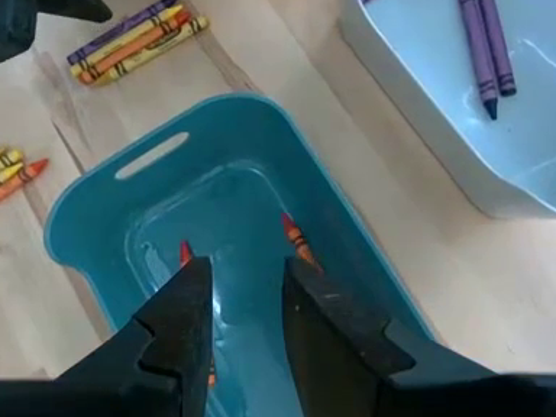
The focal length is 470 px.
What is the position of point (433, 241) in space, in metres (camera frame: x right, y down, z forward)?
(0.095, 0.020, 0.308)

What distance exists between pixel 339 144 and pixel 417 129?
4.9 cm

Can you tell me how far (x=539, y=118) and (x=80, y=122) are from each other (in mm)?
300

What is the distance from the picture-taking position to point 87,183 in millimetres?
235

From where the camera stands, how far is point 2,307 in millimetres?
303

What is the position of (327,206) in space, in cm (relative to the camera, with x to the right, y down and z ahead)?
(2.5, -0.1, 25.1)

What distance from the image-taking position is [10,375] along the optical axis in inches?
11.70

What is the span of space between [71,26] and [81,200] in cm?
16.5

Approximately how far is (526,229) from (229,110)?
0.197 meters

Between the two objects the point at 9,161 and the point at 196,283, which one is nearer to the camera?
the point at 196,283

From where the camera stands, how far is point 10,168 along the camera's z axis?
0.310m

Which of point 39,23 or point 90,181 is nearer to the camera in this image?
point 90,181

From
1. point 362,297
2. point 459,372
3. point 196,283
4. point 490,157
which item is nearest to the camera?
point 459,372

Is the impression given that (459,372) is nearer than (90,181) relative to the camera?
Yes

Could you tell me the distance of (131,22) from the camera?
32.3cm

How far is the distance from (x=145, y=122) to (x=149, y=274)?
0.105 m

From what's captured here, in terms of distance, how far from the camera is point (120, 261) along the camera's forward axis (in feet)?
0.965

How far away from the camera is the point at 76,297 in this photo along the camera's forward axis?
0.997ft

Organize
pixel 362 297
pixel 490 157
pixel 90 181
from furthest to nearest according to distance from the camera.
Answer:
pixel 490 157, pixel 362 297, pixel 90 181

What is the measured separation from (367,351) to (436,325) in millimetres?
252

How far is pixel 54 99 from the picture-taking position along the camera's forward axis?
32.2 cm

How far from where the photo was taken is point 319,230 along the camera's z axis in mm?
289

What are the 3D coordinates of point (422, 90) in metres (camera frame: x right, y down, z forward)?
(0.075, -0.063, 0.261)
